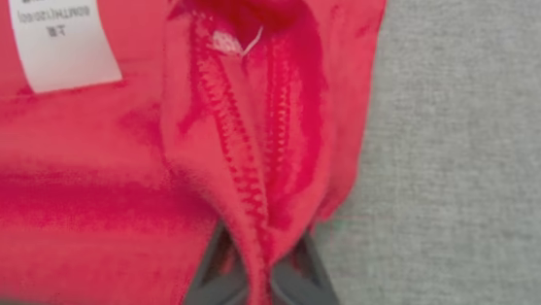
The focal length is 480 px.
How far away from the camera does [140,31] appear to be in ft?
0.561

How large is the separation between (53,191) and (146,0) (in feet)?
0.280

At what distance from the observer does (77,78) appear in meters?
0.139

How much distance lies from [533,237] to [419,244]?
1.20 inches

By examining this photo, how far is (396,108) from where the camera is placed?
14.8 centimetres

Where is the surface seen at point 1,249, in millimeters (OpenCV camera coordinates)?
(-75, 27, 128)

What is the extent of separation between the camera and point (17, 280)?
0.123m

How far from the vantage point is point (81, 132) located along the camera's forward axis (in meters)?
0.145

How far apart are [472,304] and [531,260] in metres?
0.020

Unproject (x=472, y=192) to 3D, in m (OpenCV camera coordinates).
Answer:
(0.056, 0.011, 0.131)

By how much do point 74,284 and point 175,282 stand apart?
28 millimetres

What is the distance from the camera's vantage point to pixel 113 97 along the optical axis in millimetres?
153

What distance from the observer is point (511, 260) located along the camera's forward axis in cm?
12.0

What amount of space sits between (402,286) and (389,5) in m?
0.105

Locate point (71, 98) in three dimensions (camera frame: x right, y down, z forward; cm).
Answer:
(-6.5, -1.8, 15.4)

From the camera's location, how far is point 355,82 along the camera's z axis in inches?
5.96

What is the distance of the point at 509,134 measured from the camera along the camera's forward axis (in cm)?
14.1
